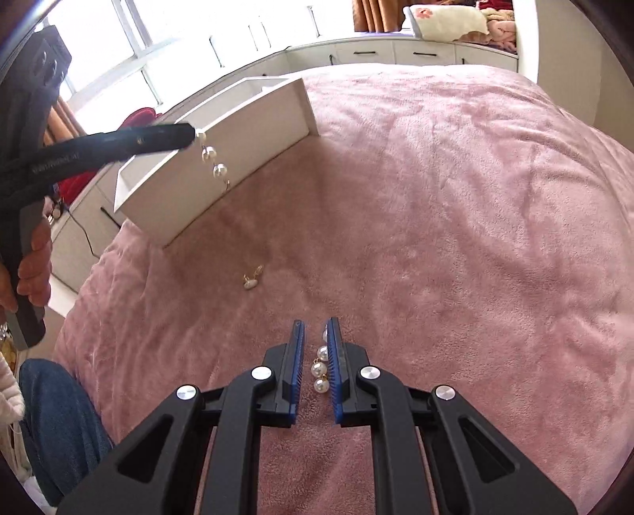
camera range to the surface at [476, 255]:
0.168 m
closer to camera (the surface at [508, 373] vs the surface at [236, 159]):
The surface at [508, 373]
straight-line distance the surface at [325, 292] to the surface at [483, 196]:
0.179 m
